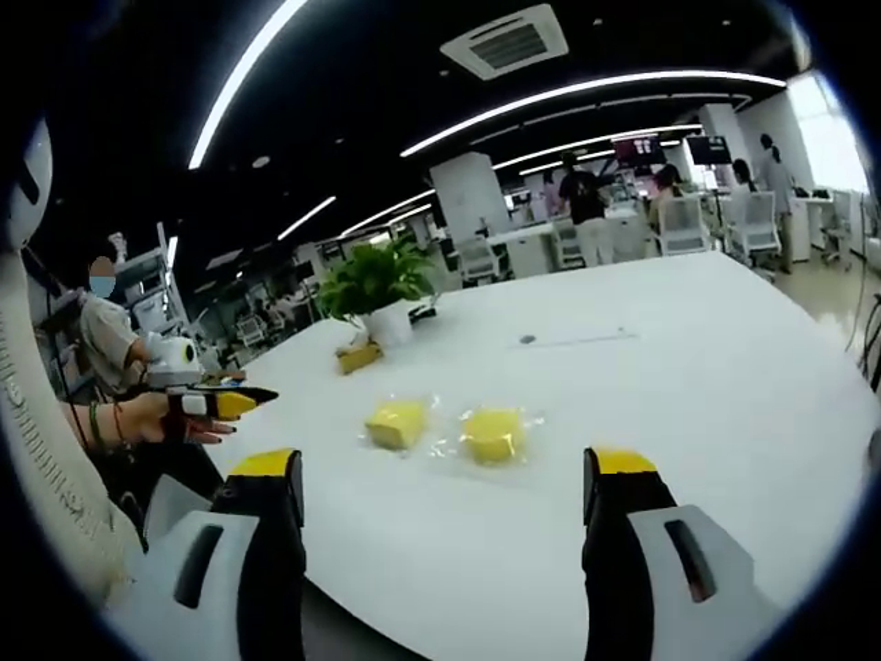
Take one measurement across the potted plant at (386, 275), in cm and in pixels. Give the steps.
True size ≈ 28.7 cm
Edge pixels: (360, 319), (407, 241)
Size in pixels = √((407 - 360)² + (319 - 241)²) = 91 px
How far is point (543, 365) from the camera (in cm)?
52.1
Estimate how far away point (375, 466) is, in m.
0.399
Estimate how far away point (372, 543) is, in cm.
26.1
